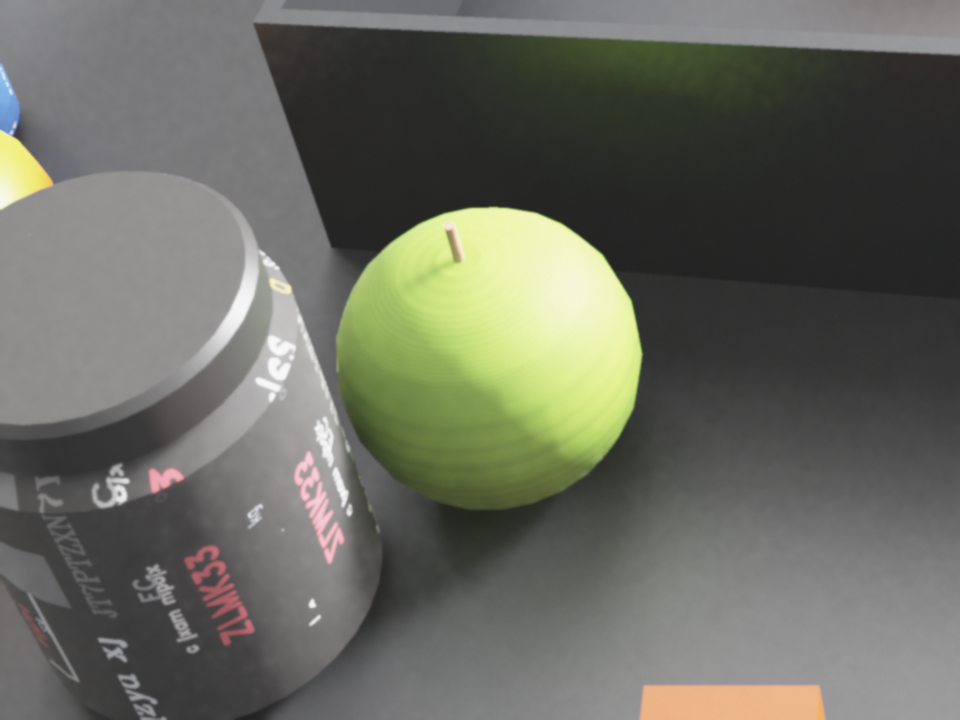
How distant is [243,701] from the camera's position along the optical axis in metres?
0.494

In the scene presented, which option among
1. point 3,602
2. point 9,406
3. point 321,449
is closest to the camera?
point 9,406

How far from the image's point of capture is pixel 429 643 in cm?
50.8

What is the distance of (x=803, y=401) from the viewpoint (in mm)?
533

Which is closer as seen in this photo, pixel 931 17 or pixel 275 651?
pixel 275 651

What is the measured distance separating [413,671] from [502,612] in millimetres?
24

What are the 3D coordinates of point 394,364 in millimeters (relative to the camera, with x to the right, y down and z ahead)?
(-18, 1, 492)

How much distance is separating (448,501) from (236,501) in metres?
0.067

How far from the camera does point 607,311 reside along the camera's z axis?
50.0cm

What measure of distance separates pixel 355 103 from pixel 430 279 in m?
0.080

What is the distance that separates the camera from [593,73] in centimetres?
52.7

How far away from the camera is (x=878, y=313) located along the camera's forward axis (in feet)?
1.796

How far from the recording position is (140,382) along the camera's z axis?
43.7 centimetres

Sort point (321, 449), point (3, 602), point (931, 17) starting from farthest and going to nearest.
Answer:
point (931, 17), point (3, 602), point (321, 449)

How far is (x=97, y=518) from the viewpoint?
0.447 metres

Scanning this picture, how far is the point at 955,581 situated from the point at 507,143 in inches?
5.89

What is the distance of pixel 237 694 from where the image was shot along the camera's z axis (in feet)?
1.613

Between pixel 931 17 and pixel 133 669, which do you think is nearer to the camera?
pixel 133 669

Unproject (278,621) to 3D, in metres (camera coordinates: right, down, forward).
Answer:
(-0.042, 0.054, 0.484)

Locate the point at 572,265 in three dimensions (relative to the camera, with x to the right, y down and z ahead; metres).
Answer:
(0.020, -0.020, 0.500)

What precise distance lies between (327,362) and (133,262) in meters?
0.119

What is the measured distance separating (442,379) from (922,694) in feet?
0.387
